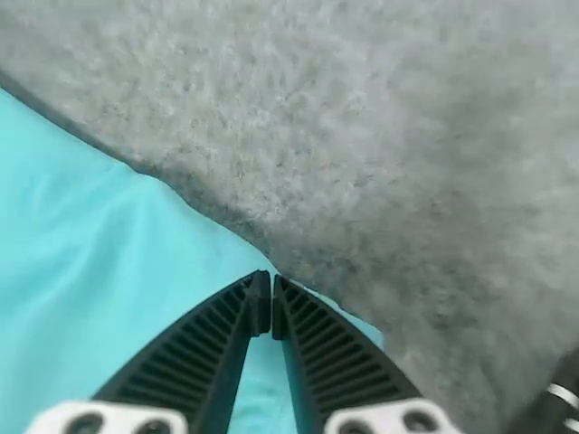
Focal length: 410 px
How far is the surface at <415, 36> from where the picture was taken? Report lengths in centimeters. Reply in plain English. The camera is separated from the surface at <415, 36> by 19.1 cm.
Tell me the distance from the viewpoint to the surface at <267, 266>. Report lengths in centimeters. Reply in plain English. From the viewpoint of this photo, the surface at <267, 266> is 15.7 cm away.
dist the surface at <210, 348> to the surface at <146, 169>? Report lengths in centimeters. Reply in plain English. In the real scene, the surface at <210, 348> and the surface at <146, 169> are separated by 9.9 cm, point to point.
What depth does the camera see the surface at <395, 268> at? Report lengths in centimeters. Reply in plain English. The surface at <395, 268> appears at a camera distance of 18.3 cm.
distance camera the surface at <210, 348>
Report lengths in centimeters. Reply in plain English. From the lens, the surface at <210, 348> is about 9.5 cm away.
What's the distance to the surface at <54, 381> from the camera position? Report lengths in centimeters. Reply in plain English. The camera is separated from the surface at <54, 381> by 14.8 cm.
How far does the surface at <415, 36> sit from the surface at <54, 381>? Report lengths in centimeters. Reply in plain English. distance from the surface at <54, 381> to the surface at <415, 36> is roughly 20.8 cm
Now determine: the surface at <146, 169> or the surface at <154, 359>, which is farther from the camera? Reply in plain English. Of the surface at <146, 169> and the surface at <154, 359>, the one with the larger depth is the surface at <146, 169>.
